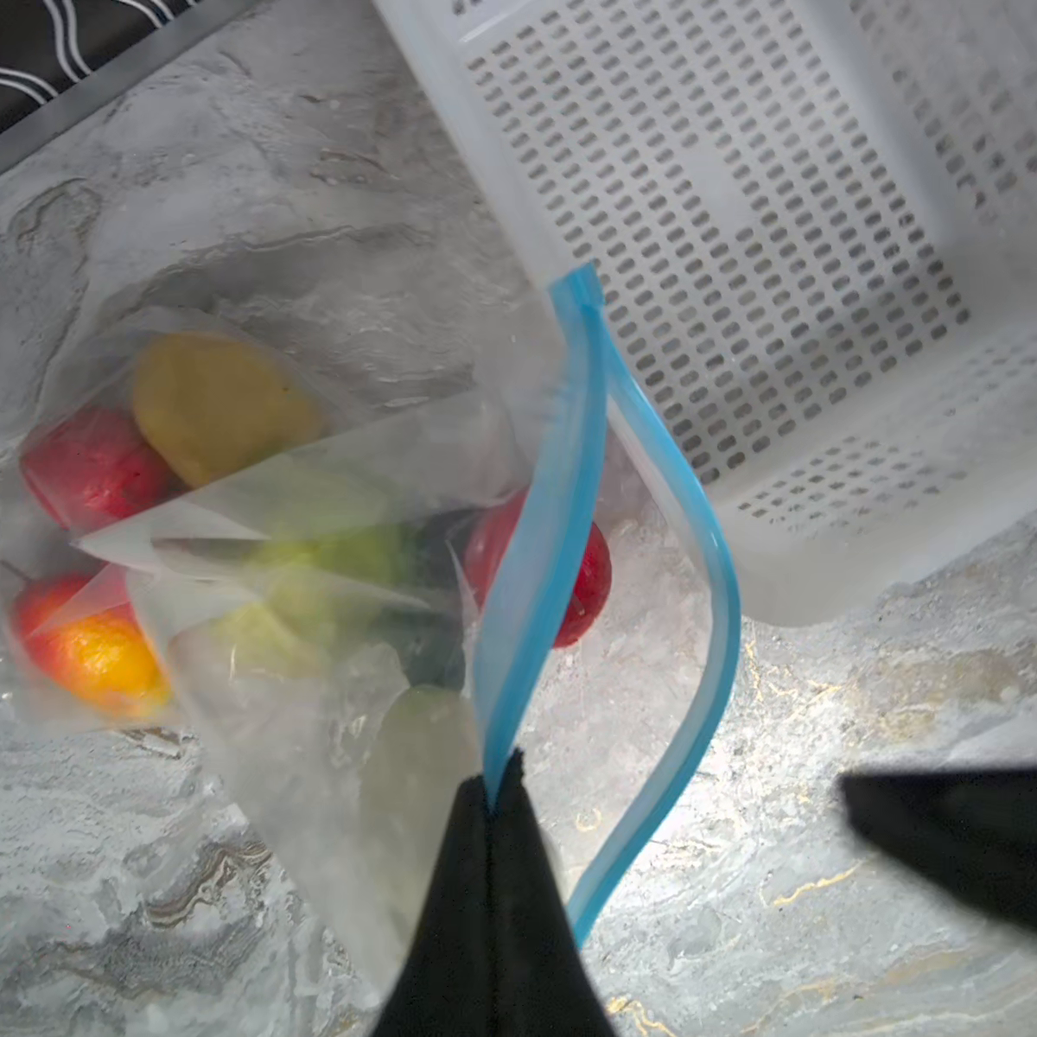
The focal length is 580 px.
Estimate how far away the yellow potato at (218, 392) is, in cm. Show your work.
True span ≈ 6.7 cm
Edges: (194, 332), (248, 466)
Span in pixels = √((248 − 194)² + (466 − 332)²) = 144 px
Depth = focal length × true span / span in pixels = 580 × 6.7 / 144 = 27.0 cm
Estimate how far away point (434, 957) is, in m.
0.06
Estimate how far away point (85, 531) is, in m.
0.28
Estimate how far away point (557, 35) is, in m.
0.32
